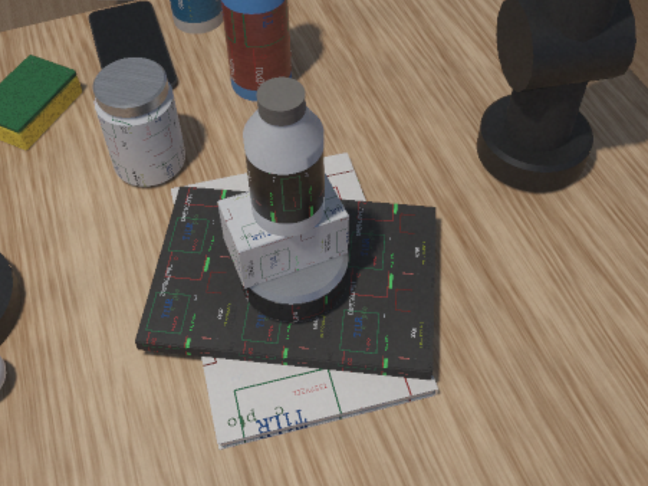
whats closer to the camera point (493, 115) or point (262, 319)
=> point (262, 319)
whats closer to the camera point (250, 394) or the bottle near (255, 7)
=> point (250, 394)
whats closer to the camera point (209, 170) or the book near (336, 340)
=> the book near (336, 340)
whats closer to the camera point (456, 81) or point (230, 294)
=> point (230, 294)
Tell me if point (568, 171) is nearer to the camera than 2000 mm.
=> yes
